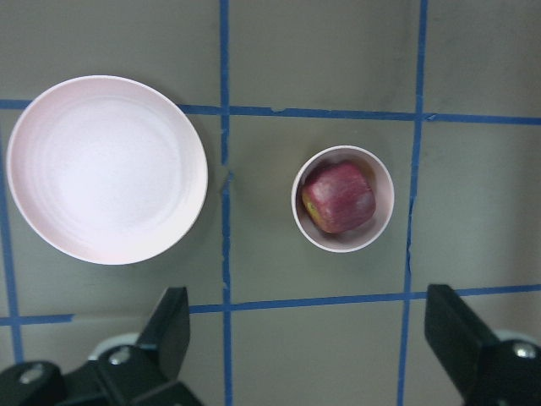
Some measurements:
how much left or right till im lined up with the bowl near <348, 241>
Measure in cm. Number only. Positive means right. 6.5
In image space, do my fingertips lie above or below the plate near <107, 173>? below
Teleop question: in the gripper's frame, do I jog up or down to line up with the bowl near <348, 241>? down
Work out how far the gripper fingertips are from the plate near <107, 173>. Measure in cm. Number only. 34.7
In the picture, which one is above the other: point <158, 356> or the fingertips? the fingertips
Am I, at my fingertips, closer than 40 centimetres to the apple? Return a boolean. true
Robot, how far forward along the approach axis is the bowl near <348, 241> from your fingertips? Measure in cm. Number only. 29.5
